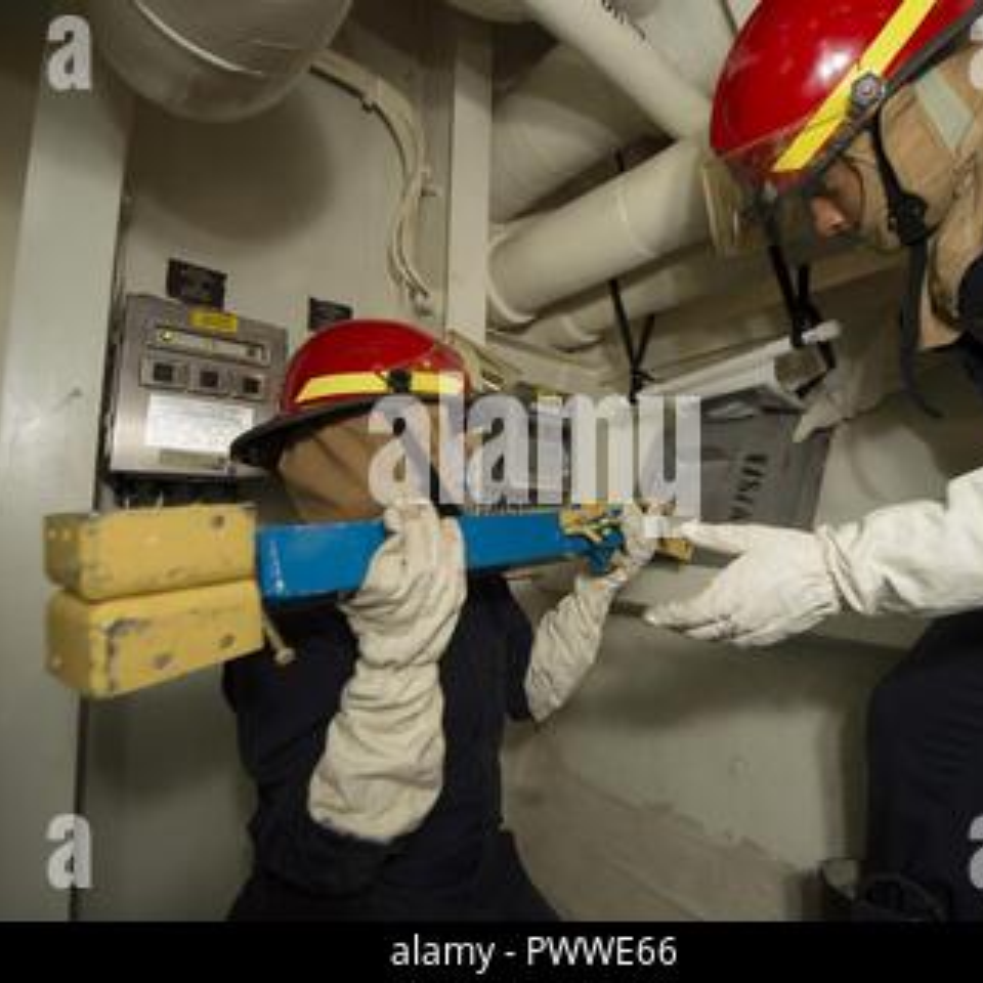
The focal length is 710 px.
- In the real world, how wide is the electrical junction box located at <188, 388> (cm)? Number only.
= 29.0
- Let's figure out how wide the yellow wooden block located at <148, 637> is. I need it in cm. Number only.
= 7.4
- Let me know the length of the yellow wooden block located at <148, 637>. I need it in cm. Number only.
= 18.4
